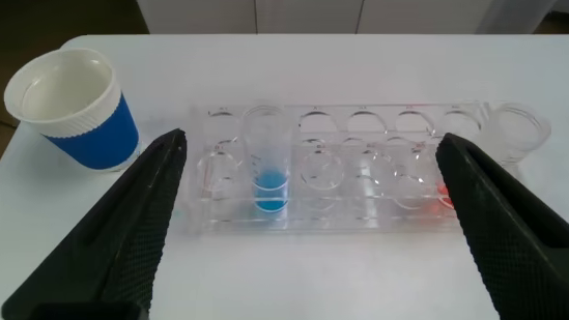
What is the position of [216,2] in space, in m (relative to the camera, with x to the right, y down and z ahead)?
(-0.232, -0.534, 1.119)

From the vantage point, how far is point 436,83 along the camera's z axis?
0.368 metres

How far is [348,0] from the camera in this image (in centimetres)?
117.8

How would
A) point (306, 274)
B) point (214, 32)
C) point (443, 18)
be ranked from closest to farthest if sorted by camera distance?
point (306, 274) → point (443, 18) → point (214, 32)

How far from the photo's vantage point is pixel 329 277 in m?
0.265

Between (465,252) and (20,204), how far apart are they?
387mm

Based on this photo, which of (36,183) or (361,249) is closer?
(361,249)

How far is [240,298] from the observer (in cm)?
25.6

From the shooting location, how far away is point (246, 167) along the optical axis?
9.51 inches

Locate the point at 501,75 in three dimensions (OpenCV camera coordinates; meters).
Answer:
(0.243, -0.095, 0.374)

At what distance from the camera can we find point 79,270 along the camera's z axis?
67mm

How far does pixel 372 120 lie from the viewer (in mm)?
259

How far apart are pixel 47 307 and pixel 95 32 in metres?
1.803

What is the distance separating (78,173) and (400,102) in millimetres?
328

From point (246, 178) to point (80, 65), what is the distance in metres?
0.164

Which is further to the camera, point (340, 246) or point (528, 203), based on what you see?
point (340, 246)

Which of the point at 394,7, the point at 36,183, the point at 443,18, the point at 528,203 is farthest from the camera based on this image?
the point at 394,7

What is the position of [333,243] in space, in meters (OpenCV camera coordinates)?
(0.040, 0.069, 0.279)

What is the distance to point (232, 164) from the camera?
241mm

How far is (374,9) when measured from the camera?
1168 mm

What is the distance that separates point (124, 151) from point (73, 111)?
0.053m
